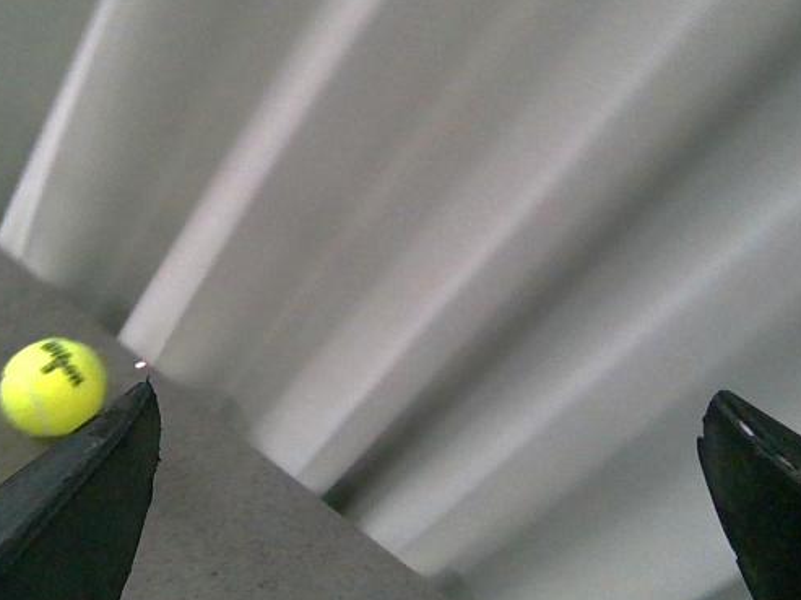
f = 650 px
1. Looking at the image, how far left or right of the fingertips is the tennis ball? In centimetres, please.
Measured left/right from the fingertips, the tennis ball sits 23 centimetres to the left.
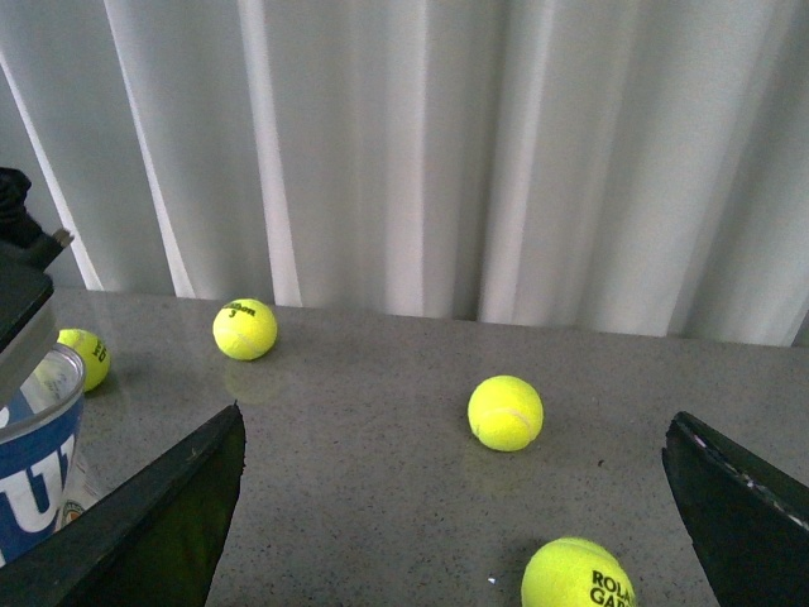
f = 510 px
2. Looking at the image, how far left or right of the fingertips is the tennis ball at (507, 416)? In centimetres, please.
Measured left/right from the fingertips, the tennis ball at (507, 416) sits 8 centimetres to the right.
